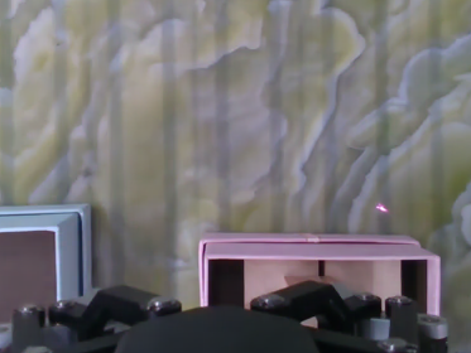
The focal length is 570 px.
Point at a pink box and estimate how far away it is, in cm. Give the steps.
Position in the image: (250, 262)
Edges: (200, 267), (440, 276)
Apparent size = √((440 - 200)² + (276 - 267)²) = 240 px
True size ≈ 14.8 cm
Depth = focal length × true size / apparent size = 570 × 14.8 / 240 = 35.1 cm
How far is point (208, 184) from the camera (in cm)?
42.3
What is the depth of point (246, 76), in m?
0.424
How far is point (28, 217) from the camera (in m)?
0.385
